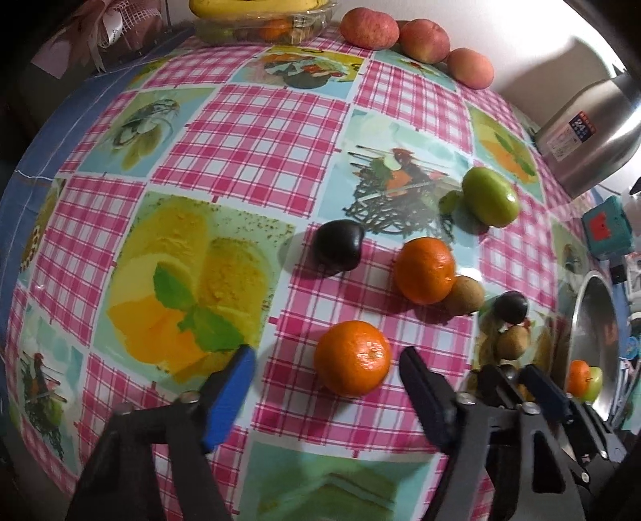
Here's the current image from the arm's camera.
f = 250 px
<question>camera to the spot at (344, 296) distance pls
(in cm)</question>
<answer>About 13.4 cm</answer>
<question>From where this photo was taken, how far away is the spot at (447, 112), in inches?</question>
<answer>About 7.3 in</answer>
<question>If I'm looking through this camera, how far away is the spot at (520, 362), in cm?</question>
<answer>About 14.1 cm</answer>
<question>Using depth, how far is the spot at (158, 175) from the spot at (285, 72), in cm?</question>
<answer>About 15.2 cm</answer>
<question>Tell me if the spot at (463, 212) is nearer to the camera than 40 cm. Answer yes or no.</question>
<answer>Yes</answer>
